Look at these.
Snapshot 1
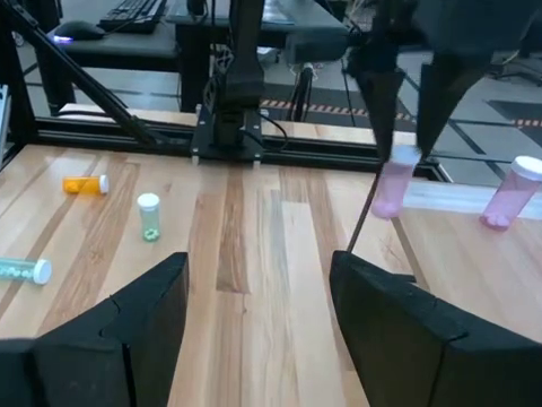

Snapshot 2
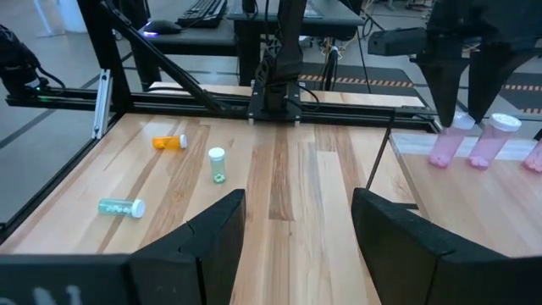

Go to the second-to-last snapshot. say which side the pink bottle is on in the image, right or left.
Right
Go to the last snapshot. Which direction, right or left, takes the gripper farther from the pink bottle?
Left
